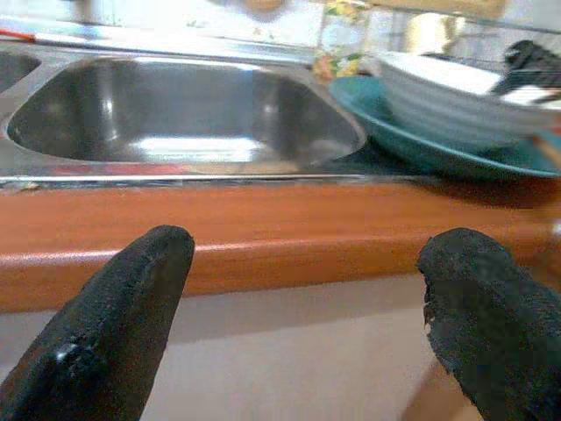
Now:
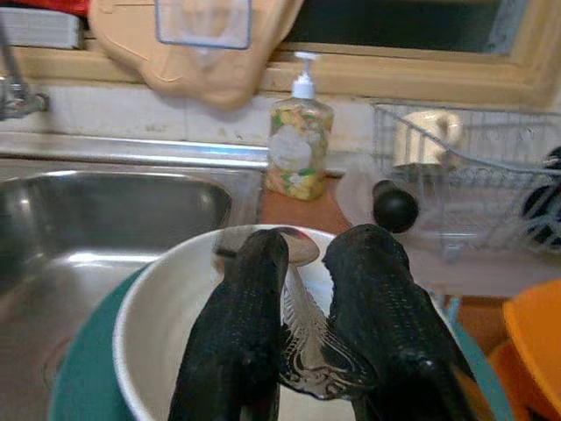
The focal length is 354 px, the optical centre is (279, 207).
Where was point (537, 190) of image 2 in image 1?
[521, 60]
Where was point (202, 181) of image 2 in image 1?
[259, 68]
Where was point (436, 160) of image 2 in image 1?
[442, 51]
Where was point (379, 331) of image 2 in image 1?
on the gripper
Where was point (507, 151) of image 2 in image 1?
[471, 55]
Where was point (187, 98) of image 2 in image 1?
out of view
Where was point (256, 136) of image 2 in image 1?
[287, 36]
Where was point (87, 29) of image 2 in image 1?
out of view
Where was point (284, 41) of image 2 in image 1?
out of view
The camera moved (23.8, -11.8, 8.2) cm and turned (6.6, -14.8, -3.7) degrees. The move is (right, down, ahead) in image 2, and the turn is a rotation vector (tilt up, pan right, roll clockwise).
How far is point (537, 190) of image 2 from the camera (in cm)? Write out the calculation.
In image 1: (521, 60)
Lens distortion: small
Without the rotation = (521, 60) rotated by (-6.6, 14.8, 3.7) degrees = (683, 97)
Disparity in x = 683 - 537 = 146 px
Pixels from centre = 683 - 279 = 404 px
Depth = (focal length * move right - pixels from centre * move ahead) / disparity = (354 * 23.8 - 404 * 8.2) / 146 = (8425.2 - 3312.8) / 146 = 5112.4 / 146 = 35.0 cm
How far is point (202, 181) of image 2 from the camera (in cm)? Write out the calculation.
In image 1: (259, 68)
Lens distortion: small
Without the rotation = (259, 68) rotated by (-6.6, 14.8, 3.7) degrees = (358, 113)
Disparity in x = 358 - 202 = 156 px
Pixels from centre = 358 - 279 = 79 px
Depth = (focal length * move right - pixels from centre * move ahead) / disparity = (354 * 23.8 - 79 * 8.2) / 156 = (8425.2 - 647.8) / 156 = 7777.4 / 156 = 49.9 cm
